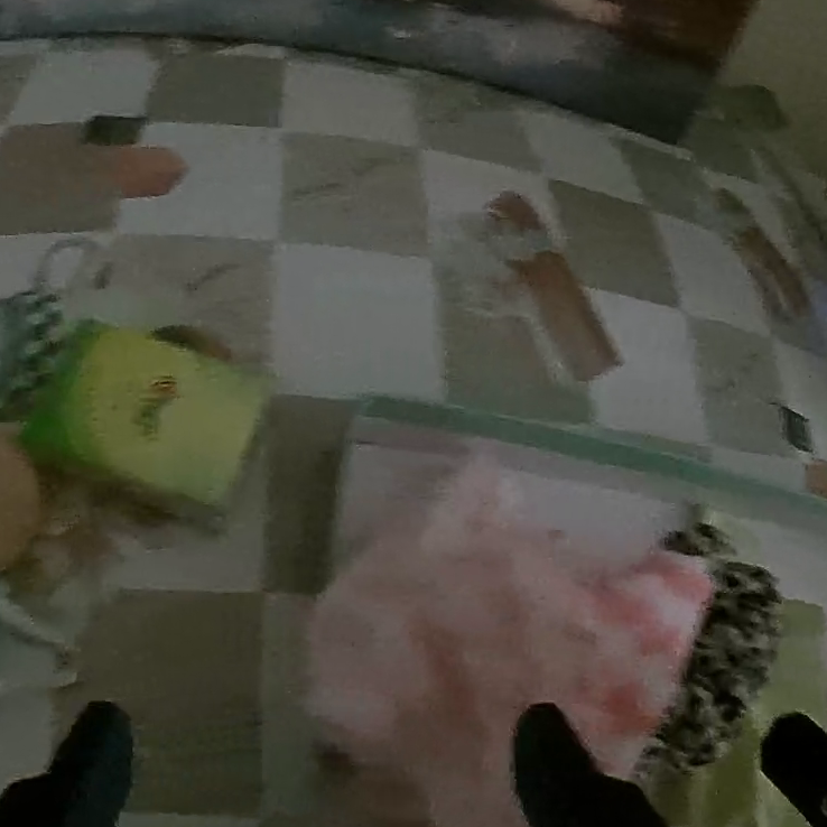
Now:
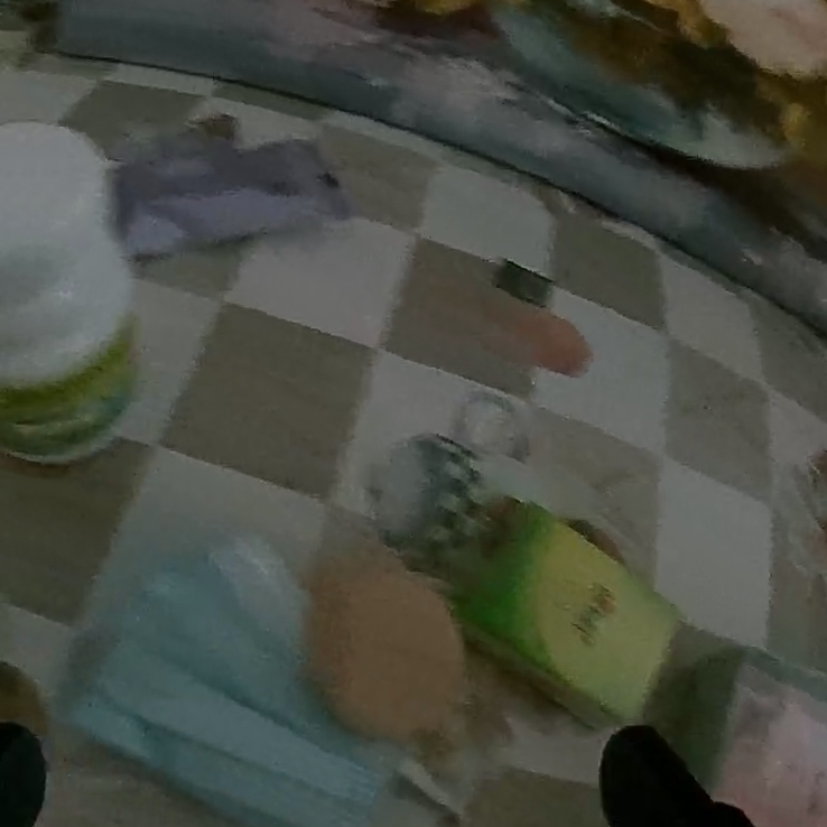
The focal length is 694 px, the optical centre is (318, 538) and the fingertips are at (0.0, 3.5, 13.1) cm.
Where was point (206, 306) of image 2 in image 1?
out of view
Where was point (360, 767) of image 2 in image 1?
out of view
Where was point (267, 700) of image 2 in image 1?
out of view
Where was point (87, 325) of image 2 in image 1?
out of view
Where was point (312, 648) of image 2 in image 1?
out of view
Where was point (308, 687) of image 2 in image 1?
out of view
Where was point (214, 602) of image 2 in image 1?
out of view
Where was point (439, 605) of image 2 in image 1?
[2, 443]
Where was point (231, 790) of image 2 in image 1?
out of view
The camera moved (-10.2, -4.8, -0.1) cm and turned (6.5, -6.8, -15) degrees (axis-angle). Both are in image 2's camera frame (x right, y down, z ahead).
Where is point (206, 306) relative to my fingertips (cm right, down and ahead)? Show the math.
Same point in image 1: out of view, so can't triangulate
Depth by eye ≈ 25.3 cm
Right of the camera ≈ -4.3 cm
Down from the camera ≈ -8.9 cm
From the fingertips = (right, down, depth) − fingertips = (-4.3, -8.9, 25.3) − (0.0, 3.5, 13.1) = (-4.3, -12.4, 12.2) cm
Would closing now pinch that exact spot? no
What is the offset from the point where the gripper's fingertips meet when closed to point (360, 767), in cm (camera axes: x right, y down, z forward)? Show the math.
Same point in image 1: out of view, so can't triangulate
Depth by eye ≈ 18.0 cm
Right of the camera ≈ 1.1 cm
Down from the camera ≈ 6.2 cm
From the fingertips = (right, down, depth) − fingertips = (1.1, 6.2, 18.0) − (0.0, 3.5, 13.1) = (1.1, 2.7, 4.9) cm
Would closing now pinch that exact spot? no
